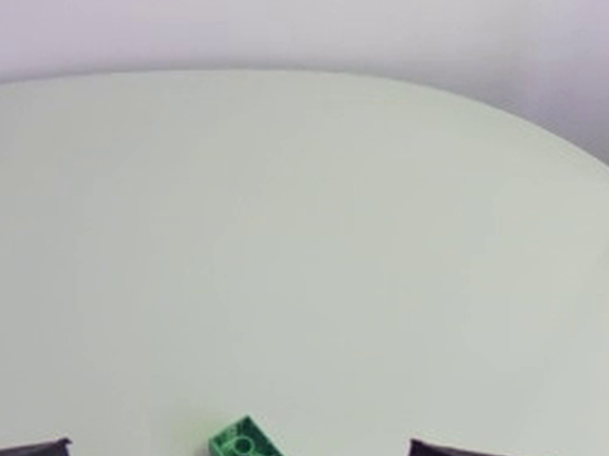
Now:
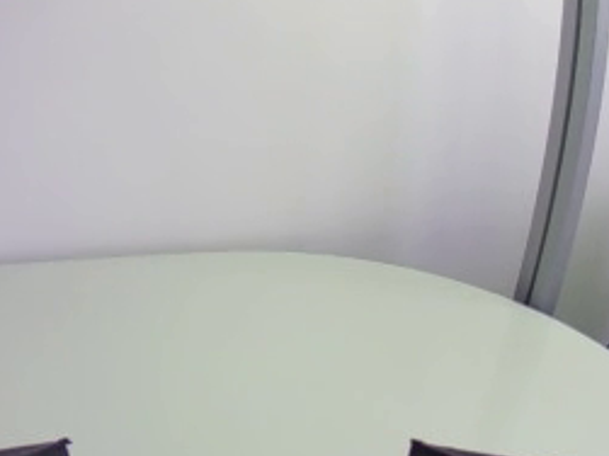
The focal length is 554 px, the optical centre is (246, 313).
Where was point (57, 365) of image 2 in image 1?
[137, 217]
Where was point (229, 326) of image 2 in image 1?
[341, 177]
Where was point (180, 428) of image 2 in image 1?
[285, 316]
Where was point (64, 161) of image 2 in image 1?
out of view
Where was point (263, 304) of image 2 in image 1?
[379, 151]
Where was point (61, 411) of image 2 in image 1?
[144, 283]
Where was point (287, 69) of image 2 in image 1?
out of view
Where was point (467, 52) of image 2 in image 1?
out of view
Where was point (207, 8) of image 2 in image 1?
out of view
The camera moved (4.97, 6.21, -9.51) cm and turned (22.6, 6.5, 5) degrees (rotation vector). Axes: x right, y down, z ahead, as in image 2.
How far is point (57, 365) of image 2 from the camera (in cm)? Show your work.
Match in image 1: (137, 217)
Lens distortion: too large to triangulate
Depth: about 56.7 cm
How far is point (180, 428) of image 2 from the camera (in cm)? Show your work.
Match in image 1: (285, 316)
Lens distortion: small
Without the rotation = (285, 316) rotated by (-22.6, -6.5, -5) degrees = (232, 546)
Shift in y = 546 - 428 = 118 px
Pixels from centre = 546 - 313 = 233 px
Depth = (focal length * move down - pixels from centre * move ahead) / shift = (554 * 6.21 - 233 * (-9.51)) / 118 = (3440.34 - (-2215.83)) / 118 = 5656.17 / 118 = 47.9 cm
